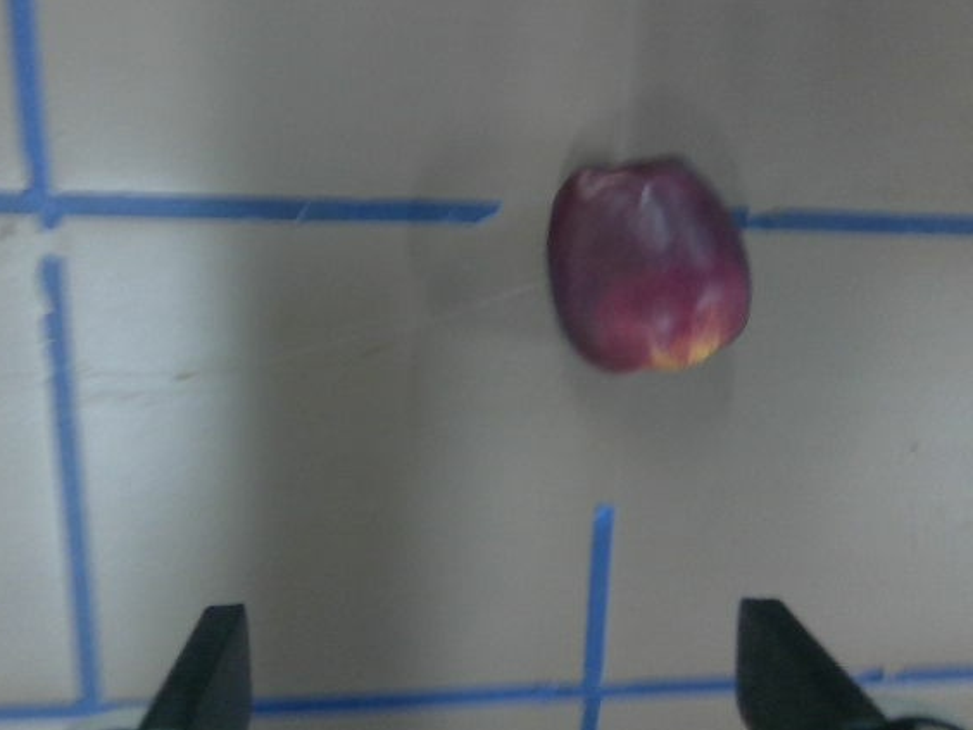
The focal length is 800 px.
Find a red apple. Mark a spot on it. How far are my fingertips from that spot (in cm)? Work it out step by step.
Where the fingertips would meet: pixel (487, 618), depth ≈ 16.0 cm
Red apple: pixel (646, 245), depth ≈ 29.1 cm
Forward = object depth - fingertip depth = 29.1 - 16.0 = 13.1 cm
Right of the fingertips ≈ 6.8 cm
Down from the fingertips ≈ -8.8 cm
Distance = √(forward² + right² + down²) = √(13.1² + 6.8² + (-8.8)²) = 17.2 cm
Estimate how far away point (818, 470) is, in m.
0.384
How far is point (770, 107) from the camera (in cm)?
34.3
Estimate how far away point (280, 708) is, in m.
0.385
